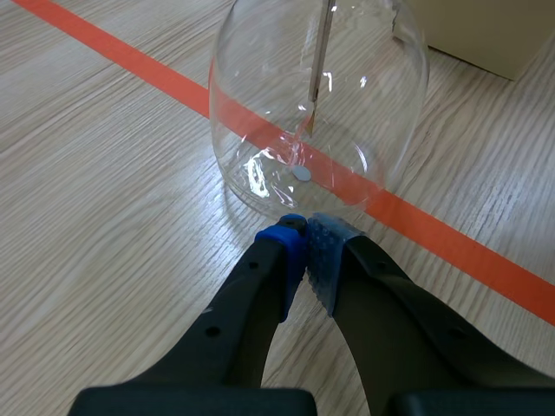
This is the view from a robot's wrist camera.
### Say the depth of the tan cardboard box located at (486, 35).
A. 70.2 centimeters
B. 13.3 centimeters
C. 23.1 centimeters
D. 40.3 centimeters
C

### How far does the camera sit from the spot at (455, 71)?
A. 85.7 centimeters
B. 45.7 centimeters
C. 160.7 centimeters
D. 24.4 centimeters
D

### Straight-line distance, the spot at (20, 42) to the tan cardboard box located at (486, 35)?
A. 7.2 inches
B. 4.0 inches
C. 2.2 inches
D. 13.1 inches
D

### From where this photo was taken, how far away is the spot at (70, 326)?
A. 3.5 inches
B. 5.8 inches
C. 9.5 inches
B

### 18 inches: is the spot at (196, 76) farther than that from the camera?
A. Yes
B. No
B

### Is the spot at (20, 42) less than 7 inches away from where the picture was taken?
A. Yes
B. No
B

